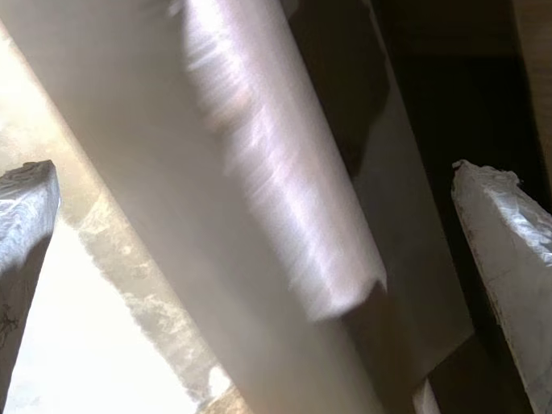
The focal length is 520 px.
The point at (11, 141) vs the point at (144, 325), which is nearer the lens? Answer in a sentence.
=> Pretty sure it's the point at (11, 141).
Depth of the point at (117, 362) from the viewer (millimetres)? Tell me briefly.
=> About 548 millimetres.
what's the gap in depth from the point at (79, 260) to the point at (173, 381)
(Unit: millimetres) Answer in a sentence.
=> It's 91 millimetres farther away.
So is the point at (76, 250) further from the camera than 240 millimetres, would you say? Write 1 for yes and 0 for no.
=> 1
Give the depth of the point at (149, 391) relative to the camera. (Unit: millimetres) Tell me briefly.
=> Roughly 577 millimetres from the viewpoint.
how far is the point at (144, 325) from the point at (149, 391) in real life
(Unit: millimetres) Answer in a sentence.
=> They're about 84 millimetres apart.
